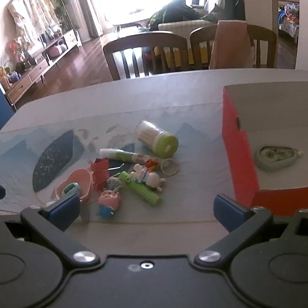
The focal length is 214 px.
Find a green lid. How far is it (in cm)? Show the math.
Pixel: (167, 144)
Edges: (158, 155), (173, 135)
Size in pixels = √((173 − 158)² + (155 − 135)²) = 25 px
Physical size ≈ 4.2 cm
Depth = focal length × physical size ÷ size in pixels = 214 × 4.2 ÷ 25 = 36.0 cm
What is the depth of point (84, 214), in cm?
32.4
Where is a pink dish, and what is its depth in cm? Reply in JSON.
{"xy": [78, 179], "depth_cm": 36.0}
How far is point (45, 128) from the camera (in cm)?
54.2
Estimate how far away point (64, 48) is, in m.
3.421
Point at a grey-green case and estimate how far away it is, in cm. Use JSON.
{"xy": [276, 157], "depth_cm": 30.2}
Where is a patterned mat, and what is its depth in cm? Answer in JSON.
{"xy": [18, 151], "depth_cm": 49.7}
